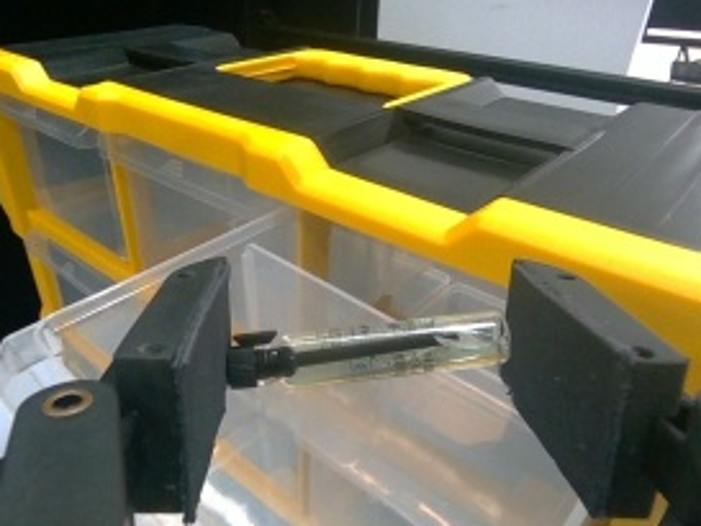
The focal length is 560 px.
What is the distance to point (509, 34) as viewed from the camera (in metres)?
1.565

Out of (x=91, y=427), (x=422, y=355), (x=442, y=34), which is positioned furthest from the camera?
(x=442, y=34)

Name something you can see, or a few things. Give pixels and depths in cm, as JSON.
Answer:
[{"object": "open drawer", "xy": [111, 304], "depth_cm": 14.5}, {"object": "black cap", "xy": [265, 363], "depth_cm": 8.2}]

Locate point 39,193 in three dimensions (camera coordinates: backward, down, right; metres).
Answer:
(-0.346, -0.045, -0.199)

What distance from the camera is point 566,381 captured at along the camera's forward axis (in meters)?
0.082

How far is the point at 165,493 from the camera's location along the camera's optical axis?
69 mm

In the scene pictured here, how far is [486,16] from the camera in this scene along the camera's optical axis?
5.145ft

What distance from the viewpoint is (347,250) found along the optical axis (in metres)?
0.188

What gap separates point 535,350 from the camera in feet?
0.292

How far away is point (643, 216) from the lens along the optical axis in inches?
5.70

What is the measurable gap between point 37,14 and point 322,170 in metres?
1.194

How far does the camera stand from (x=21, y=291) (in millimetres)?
1283

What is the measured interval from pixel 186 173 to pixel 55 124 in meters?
0.102

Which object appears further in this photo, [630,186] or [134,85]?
[134,85]

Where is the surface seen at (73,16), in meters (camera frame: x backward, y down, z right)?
(-1.151, -0.523, -0.587)

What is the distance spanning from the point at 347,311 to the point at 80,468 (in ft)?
0.349

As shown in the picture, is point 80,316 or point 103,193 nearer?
point 80,316

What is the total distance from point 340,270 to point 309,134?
4.8 centimetres
